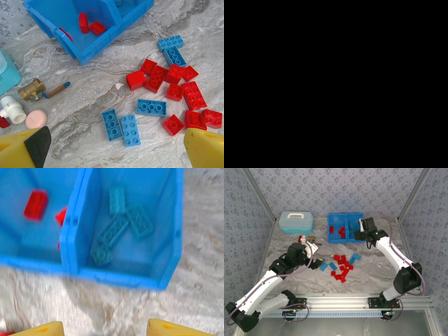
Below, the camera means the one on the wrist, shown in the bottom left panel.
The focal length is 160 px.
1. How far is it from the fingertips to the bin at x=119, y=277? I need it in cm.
approximately 16.4 cm
